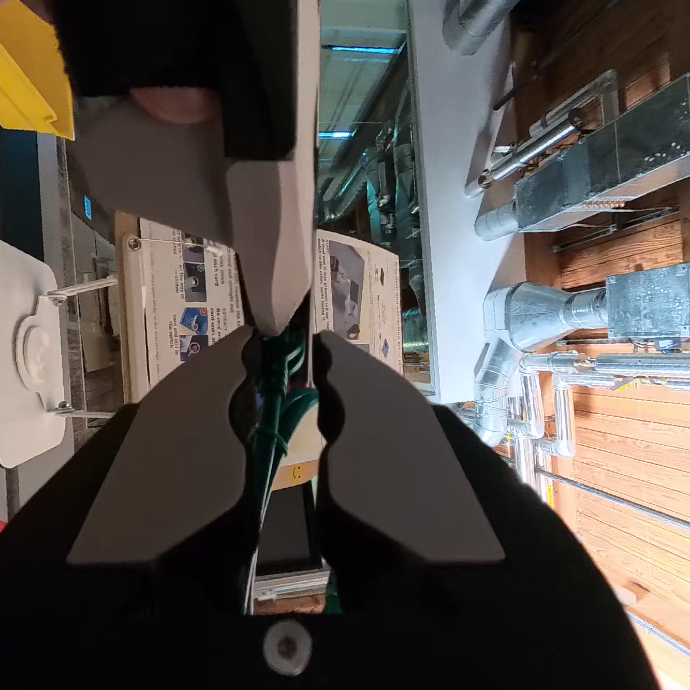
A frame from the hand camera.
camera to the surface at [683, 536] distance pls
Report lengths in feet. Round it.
9
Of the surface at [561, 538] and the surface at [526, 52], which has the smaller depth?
surface at [561, 538]
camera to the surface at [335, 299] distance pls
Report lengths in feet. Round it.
2
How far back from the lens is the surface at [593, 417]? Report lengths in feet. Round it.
10
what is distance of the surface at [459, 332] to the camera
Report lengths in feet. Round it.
10
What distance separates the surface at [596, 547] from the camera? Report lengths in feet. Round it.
11
